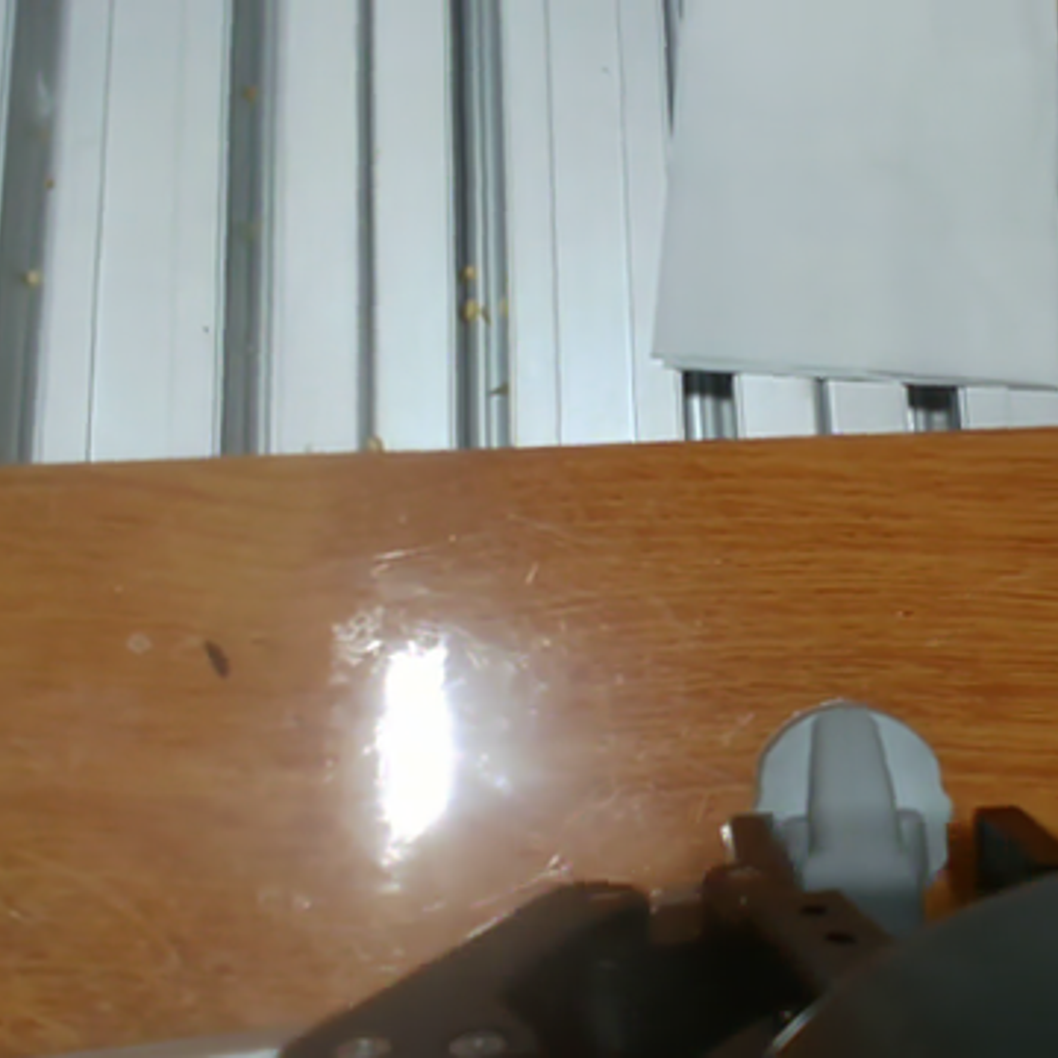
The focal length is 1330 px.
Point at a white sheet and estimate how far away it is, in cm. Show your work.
Pixel: (871, 177)
Edge pixels: (668, 195), (1056, 195)
Apparent size = 1056 − 668 = 388 px
Real size ≈ 8.1 cm
Distance from the camera = focal length × real size ÷ apparent size = 1330 × 8.1 ÷ 388 = 27.8 cm
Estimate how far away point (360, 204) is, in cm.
27.1
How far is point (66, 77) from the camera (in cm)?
27.5
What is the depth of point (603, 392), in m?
0.264
